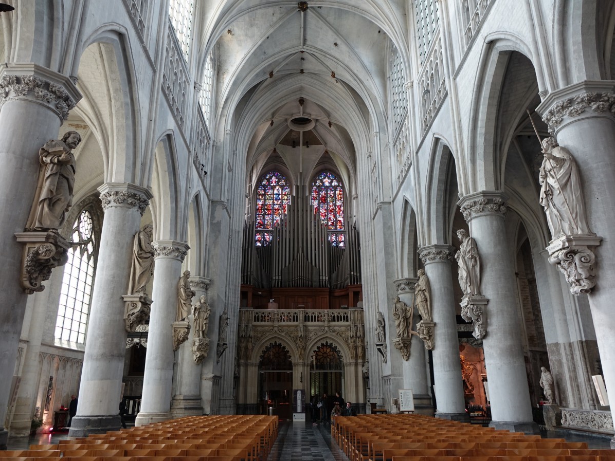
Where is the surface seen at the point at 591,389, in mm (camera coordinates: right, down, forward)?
(9622, 5408, 16520)

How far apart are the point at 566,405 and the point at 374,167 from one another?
13.6 m

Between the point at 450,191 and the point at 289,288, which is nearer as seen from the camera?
the point at 450,191

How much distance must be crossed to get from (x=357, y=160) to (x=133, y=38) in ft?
64.2

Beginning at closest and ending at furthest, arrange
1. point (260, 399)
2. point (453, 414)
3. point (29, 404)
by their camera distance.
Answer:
point (453, 414)
point (29, 404)
point (260, 399)

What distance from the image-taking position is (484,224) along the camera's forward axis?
12.0 meters

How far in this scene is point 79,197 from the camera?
2054cm

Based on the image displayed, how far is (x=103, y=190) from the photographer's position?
38.1 ft

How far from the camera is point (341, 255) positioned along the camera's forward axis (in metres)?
35.1

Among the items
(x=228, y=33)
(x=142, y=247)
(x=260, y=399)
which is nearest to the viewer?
(x=142, y=247)

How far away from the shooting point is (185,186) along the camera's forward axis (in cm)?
1716

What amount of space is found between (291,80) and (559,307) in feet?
60.4

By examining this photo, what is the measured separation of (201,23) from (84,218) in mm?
10283

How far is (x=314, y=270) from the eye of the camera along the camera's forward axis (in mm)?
33999

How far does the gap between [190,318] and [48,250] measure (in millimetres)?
12814

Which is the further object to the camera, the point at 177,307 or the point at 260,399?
the point at 260,399

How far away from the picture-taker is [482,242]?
1199 cm

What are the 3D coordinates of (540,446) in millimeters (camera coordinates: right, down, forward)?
(2868, 2662, 5989)

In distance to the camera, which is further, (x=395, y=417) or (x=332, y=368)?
(x=332, y=368)

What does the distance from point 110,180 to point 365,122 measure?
61.2ft

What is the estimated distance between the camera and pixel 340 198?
38.6 meters

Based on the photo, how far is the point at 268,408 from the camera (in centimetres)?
2753

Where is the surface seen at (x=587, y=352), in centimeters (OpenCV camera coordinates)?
(986, 431, 1715)
